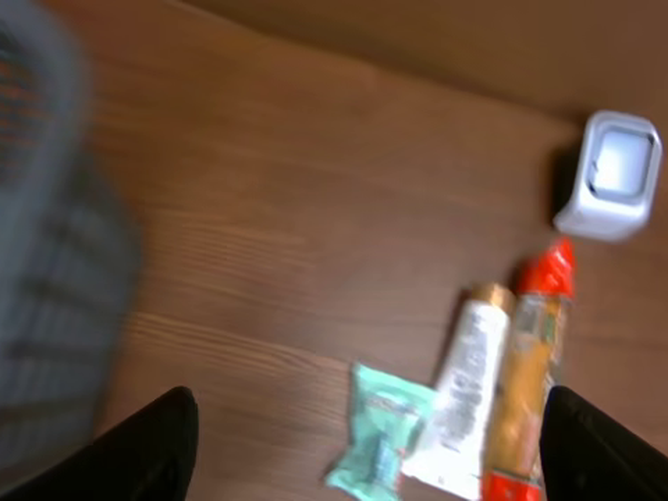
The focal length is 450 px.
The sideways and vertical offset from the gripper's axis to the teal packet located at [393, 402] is 31 mm right and 269 mm down.
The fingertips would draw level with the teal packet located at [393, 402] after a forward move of 275 mm.
